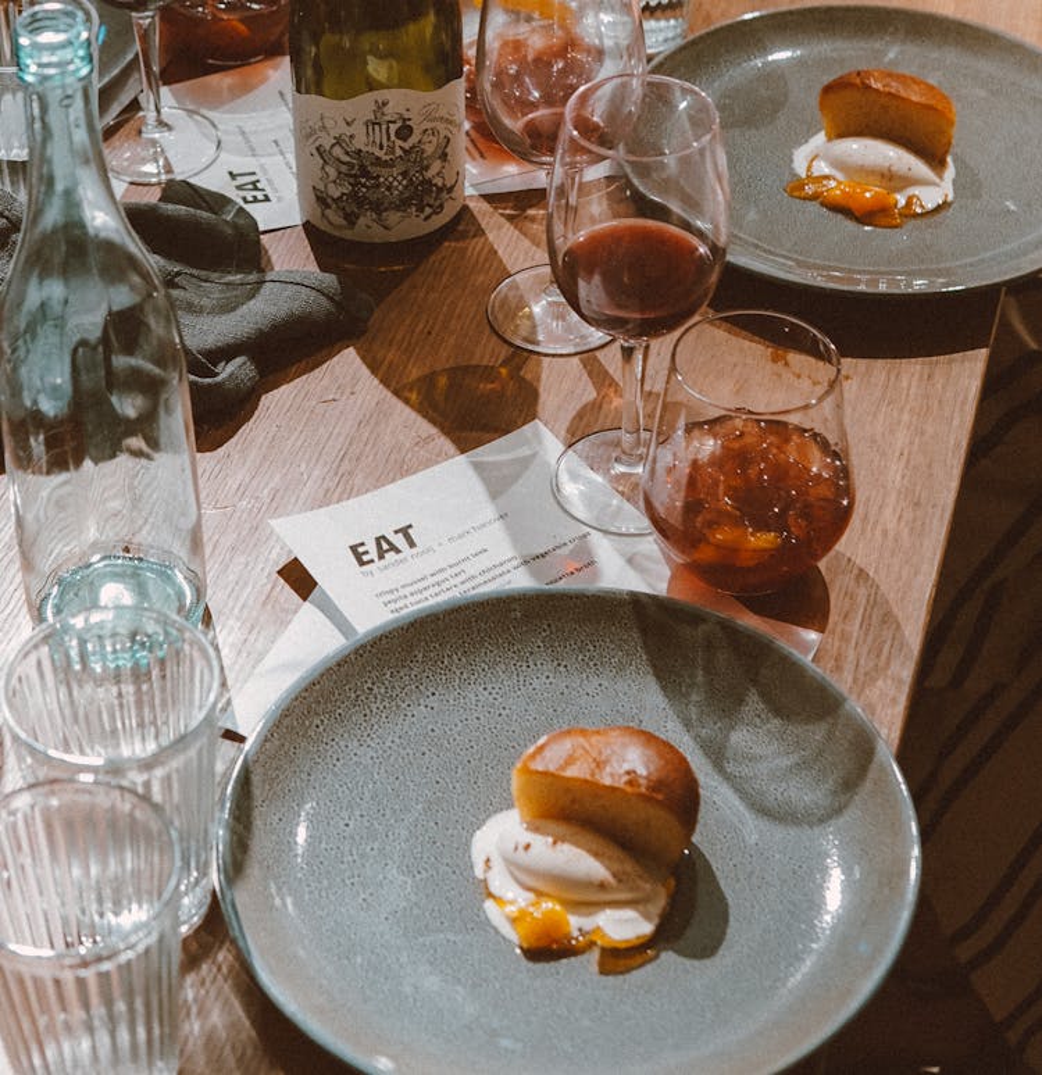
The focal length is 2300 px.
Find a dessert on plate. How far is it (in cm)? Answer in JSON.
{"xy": [588, 843], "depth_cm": 77.3}
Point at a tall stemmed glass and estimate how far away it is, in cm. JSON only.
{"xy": [631, 254], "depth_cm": 90.0}
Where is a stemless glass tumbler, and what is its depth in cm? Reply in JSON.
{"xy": [749, 452], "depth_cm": 87.5}
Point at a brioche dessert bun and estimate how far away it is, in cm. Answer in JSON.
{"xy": [613, 789], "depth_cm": 76.8}
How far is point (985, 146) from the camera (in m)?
1.119
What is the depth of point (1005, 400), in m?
1.290
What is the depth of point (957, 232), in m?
1.059
